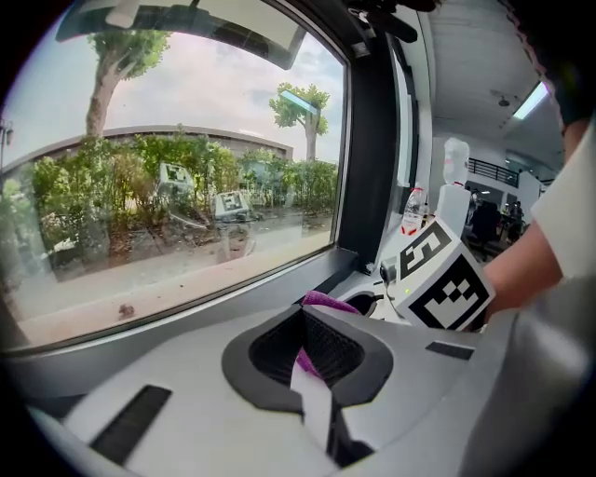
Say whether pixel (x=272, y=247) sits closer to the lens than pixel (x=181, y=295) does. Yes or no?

no

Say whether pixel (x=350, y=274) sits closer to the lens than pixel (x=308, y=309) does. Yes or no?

no

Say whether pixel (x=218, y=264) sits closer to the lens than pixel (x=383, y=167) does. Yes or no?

yes

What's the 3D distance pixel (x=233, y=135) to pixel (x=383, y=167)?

Roughly 0.311 m.

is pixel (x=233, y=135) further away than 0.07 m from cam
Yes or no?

yes

